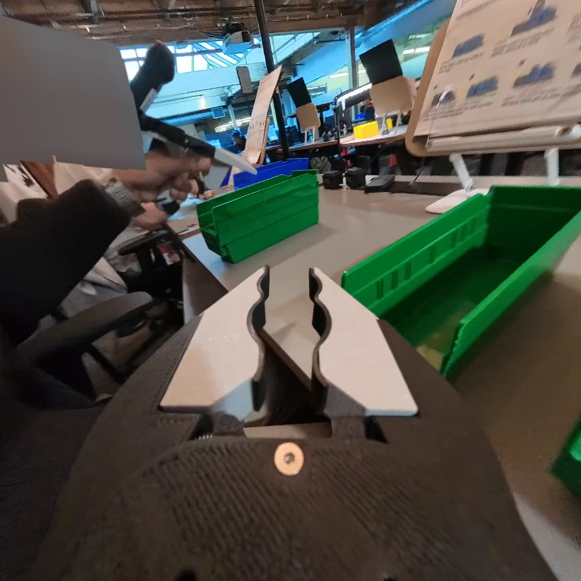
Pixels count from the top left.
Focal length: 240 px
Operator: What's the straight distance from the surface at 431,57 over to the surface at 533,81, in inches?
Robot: 8.1
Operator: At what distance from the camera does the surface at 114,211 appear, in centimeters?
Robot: 35.0
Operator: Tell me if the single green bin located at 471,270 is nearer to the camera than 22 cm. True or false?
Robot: false
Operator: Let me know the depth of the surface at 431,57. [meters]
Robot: 0.475
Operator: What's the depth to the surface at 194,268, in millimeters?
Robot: 900
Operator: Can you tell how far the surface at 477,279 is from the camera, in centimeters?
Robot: 33.1
